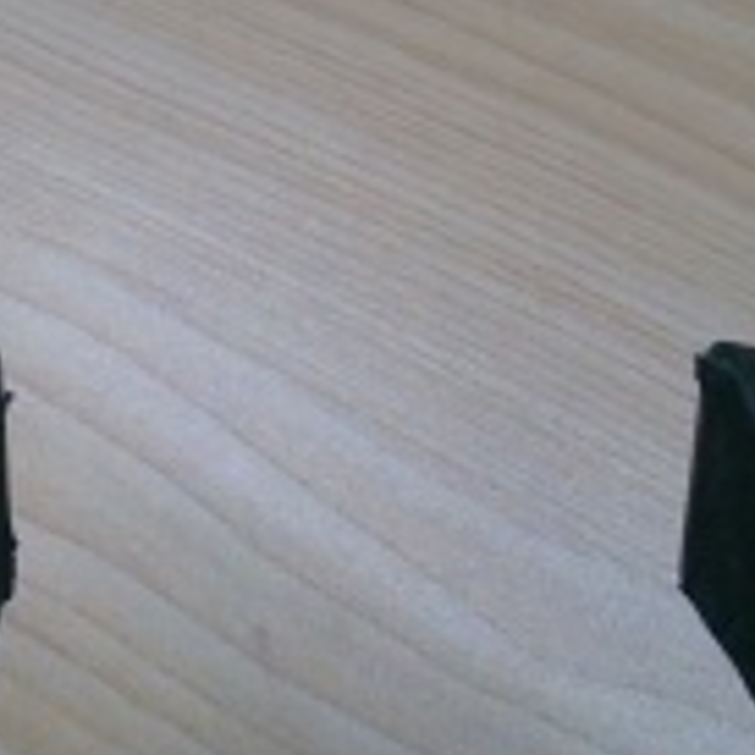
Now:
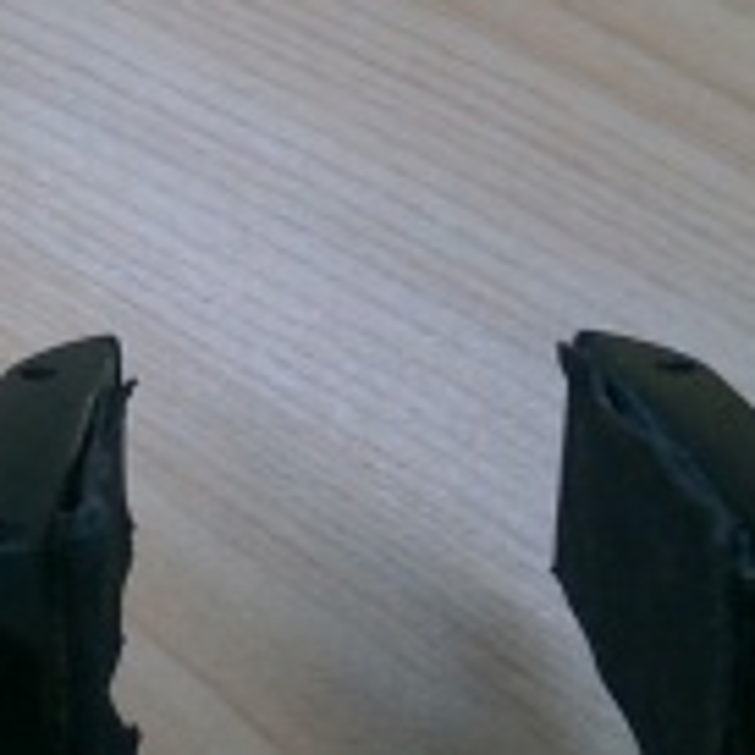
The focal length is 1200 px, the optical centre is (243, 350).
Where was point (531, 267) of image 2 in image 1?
[597, 273]
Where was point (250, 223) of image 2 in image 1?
[390, 244]
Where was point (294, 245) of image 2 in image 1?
[424, 259]
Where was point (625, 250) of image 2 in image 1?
[663, 262]
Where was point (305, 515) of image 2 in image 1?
[448, 439]
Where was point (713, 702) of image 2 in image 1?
on the gripper
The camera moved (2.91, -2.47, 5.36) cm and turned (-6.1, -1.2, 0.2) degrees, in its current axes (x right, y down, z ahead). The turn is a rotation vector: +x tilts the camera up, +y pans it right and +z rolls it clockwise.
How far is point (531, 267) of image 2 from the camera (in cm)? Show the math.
Match in image 1: (597, 273)
Lens distortion: small
Corrected for the turn = (597, 273) rotated by (6.1, 1.2, -0.2) degrees = (629, 141)
Disparity in y = 141 - 267 = -126 px
Pixels from centre = 141 - 350 = -209 px
Depth = (focal length * move down - pixels from centre * move ahead) / disparity = (1200 * (-2.47) - (-209) * 5.36) / (-126) = (-2964 - (-1120.24)) / (-126) = -1843.76 / (-126) = 14.6 cm
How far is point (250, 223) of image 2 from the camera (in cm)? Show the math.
Match in image 1: (390, 244)
Lens distortion: small
Corrected for the turn = (390, 244) rotated by (6.1, 1.2, -0.2) degrees = (417, 112)
Disparity in x = 417 - 250 = 167 px
Pixels from centre = 417 - 243 = 174 px
Depth = (focal length * move right - pixels from centre * move ahead) / disparity = (1200 * 2.91 - 174 * 5.36) / 167 = (3492 - 932.64) / 167 = 2559.36 / 167 = 15.3 cm
